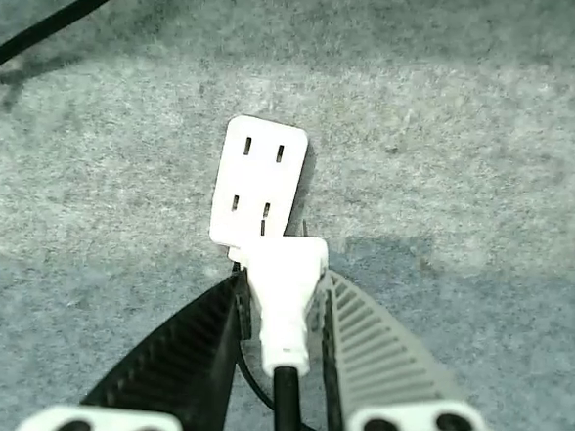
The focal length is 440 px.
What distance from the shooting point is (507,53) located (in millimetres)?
173

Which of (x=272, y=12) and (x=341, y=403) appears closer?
(x=341, y=403)

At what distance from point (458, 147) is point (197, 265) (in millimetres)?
121

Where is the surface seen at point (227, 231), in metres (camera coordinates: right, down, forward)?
(-0.025, 0.007, 0.184)

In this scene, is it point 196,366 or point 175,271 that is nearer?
point 196,366

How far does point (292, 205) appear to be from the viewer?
0.188 metres

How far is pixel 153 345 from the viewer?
96 millimetres

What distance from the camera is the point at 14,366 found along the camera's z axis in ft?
0.671

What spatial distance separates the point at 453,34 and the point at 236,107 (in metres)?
0.087

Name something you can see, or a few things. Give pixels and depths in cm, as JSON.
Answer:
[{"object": "white two-prong plug", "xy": [285, 296], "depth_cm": 12.4}, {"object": "white outlet block", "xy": [260, 179], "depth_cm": 17.8}]

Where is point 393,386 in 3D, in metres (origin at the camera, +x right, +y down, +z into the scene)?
(0.020, 0.033, 0.085)

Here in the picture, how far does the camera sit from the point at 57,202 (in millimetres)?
183

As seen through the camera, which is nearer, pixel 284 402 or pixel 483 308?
pixel 284 402

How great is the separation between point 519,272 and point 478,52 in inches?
3.88

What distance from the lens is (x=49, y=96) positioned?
0.171 m

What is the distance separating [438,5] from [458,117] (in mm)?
43

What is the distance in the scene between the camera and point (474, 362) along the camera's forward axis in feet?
0.708

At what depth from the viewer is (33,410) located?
0.212 meters
